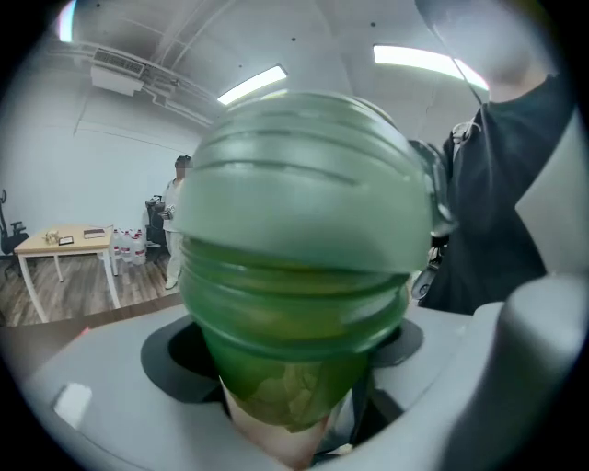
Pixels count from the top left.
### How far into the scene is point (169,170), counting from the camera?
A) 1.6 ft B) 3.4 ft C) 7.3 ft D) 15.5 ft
C

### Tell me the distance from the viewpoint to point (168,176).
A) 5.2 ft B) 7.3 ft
B

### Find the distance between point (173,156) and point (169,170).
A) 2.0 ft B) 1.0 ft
B

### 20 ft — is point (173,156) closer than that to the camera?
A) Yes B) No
A

